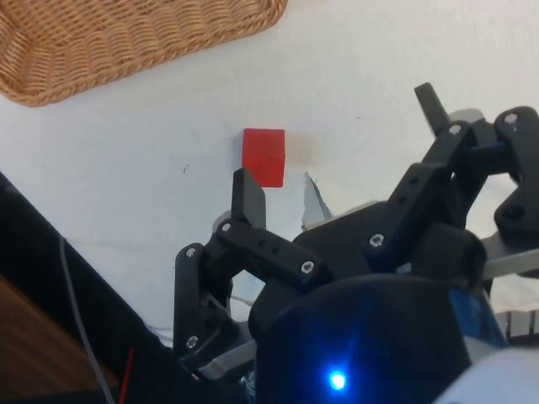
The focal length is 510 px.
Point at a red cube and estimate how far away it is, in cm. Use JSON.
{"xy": [263, 157], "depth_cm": 57.4}
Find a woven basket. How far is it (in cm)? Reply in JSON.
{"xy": [64, 48], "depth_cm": 51.6}
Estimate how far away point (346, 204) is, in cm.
70.1
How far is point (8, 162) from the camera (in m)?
0.650
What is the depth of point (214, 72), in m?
0.553
